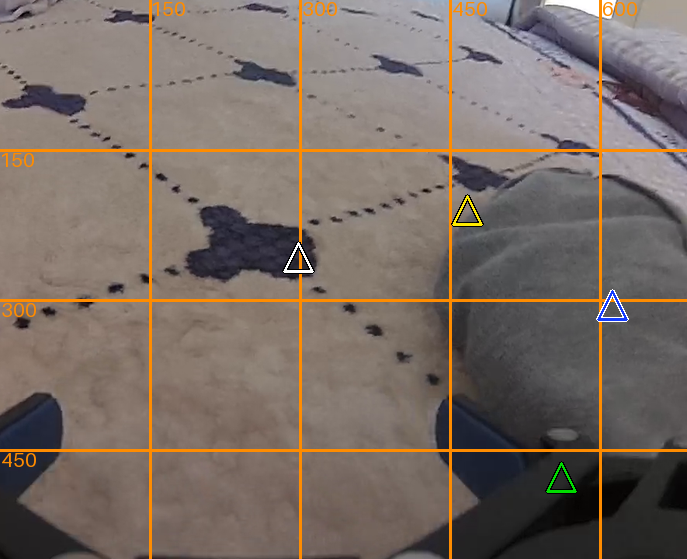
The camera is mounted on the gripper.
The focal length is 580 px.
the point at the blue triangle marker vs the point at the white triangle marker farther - the point at the white triangle marker
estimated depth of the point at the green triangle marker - 8.3 cm
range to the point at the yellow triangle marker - 34.7 cm
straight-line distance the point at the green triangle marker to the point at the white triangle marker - 19.2 cm
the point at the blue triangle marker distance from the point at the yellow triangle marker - 15.9 cm
